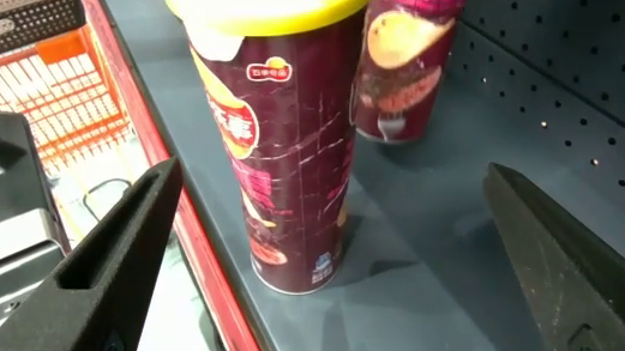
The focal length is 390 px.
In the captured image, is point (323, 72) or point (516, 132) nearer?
point (323, 72)

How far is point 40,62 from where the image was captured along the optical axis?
0.747m

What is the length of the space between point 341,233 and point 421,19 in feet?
0.443

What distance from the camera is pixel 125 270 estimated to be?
83 millimetres

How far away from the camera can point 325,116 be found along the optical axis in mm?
148

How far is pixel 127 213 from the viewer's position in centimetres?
9.5

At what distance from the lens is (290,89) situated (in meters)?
0.133

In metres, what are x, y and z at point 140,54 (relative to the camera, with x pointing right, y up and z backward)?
(-0.198, 0.140, -0.451)

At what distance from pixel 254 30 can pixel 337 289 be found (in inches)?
8.18

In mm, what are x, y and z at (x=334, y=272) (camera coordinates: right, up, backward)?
(15, -69, -275)

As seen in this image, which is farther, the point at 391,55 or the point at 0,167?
the point at 0,167

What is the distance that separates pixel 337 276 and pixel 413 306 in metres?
0.056

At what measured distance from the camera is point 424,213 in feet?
1.033

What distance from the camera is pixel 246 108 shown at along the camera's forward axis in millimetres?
141

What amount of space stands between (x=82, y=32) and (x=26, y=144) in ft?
1.172

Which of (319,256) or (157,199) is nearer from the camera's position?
(157,199)

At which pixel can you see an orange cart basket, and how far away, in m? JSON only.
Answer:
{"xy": [29, 89], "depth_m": 0.763}

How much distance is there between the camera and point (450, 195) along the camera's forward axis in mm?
325
